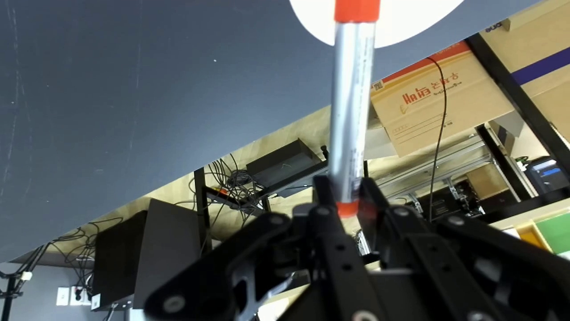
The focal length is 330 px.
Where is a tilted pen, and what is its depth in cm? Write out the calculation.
Position in the image: (352, 107)
Edge pixels: (331, 106), (367, 109)
Apparent size = √((367 - 331)² + (109 - 106)²) = 36 px
True size ≈ 1.6 cm
Depth = focal length · true size / apparent size = 330 · 1.6 / 36 = 14.7 cm
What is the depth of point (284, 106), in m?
0.35
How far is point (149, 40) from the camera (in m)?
0.25
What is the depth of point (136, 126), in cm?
32.7
